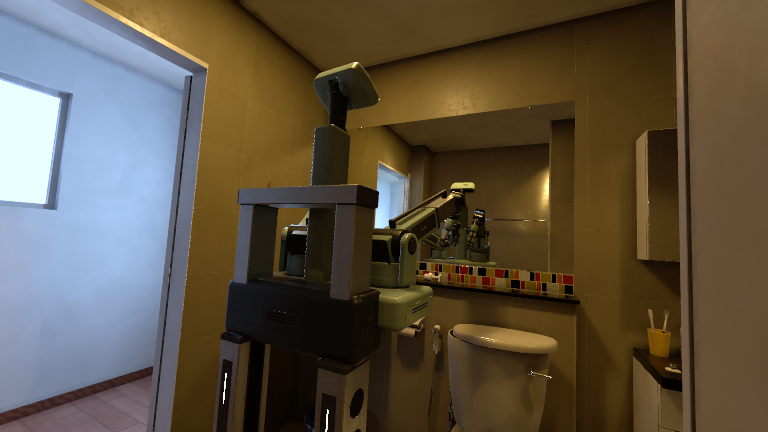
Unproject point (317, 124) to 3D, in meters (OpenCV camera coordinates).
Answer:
(-0.488, -0.672, 2.248)

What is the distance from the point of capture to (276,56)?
6.187 ft

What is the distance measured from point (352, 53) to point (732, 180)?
2169 millimetres

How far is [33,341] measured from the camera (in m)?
1.944

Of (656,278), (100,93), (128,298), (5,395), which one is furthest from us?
(128,298)

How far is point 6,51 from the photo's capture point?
182.7cm

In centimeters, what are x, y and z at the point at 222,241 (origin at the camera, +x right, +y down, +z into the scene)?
(-83.3, 13.2, 157.9)

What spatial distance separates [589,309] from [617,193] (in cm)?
57.6

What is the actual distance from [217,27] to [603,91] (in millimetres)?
1967

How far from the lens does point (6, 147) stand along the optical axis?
1888 millimetres

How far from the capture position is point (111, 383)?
229.5 cm

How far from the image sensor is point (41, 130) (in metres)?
2.020

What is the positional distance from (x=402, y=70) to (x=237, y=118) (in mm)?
1101

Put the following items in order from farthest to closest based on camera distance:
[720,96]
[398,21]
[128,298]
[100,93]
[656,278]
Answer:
[128,298], [100,93], [398,21], [656,278], [720,96]

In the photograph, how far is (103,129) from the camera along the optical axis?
2.242m

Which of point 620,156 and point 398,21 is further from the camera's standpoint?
point 398,21

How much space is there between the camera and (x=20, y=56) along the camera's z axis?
1.877m

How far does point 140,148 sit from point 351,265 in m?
2.628

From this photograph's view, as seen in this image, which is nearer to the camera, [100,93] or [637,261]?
[637,261]

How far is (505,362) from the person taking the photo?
1.274 m

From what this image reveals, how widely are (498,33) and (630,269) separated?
1436mm

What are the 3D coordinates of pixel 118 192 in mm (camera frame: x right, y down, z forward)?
(-2020, -179, 2328)

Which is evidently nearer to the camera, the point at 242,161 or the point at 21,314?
the point at 242,161
